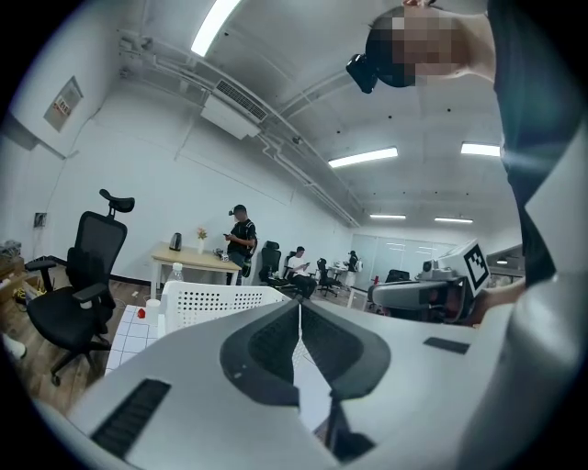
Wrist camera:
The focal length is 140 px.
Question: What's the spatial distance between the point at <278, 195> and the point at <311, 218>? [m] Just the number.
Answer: 1.31

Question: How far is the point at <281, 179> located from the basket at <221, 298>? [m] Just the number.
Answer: 3.17

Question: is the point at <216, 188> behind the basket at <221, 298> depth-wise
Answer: yep

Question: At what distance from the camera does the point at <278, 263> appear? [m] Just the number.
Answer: 2.99

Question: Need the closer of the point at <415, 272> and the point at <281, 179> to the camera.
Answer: point at <281, 179>

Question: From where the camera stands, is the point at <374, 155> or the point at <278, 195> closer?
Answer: point at <374, 155>

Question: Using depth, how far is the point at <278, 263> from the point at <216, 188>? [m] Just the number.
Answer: 1.94

